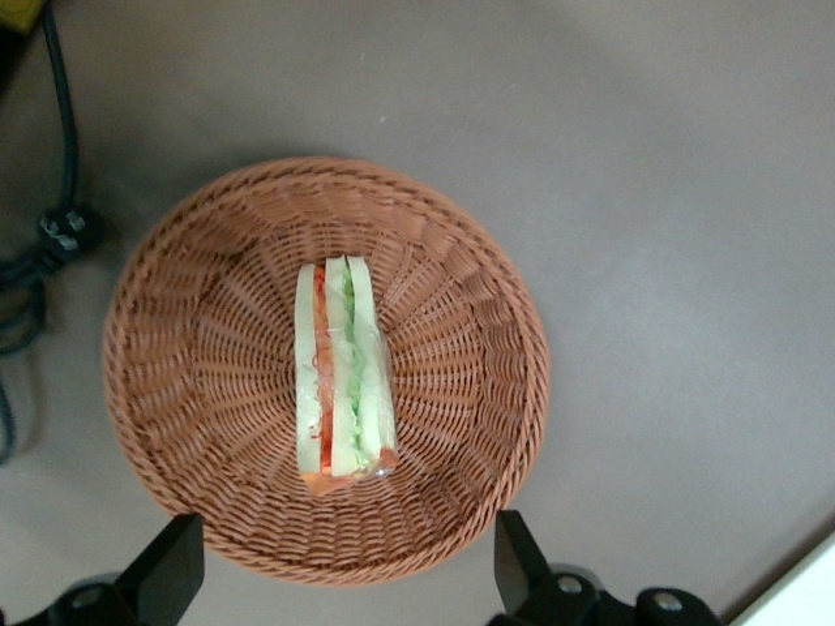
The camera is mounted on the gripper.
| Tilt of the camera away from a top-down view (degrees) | 10 degrees |
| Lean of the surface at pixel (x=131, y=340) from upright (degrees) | 24 degrees |
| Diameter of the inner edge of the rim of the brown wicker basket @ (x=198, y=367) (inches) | 10.6 inches |
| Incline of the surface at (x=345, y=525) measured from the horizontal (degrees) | 55 degrees |
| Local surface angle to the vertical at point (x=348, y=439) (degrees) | 55 degrees |
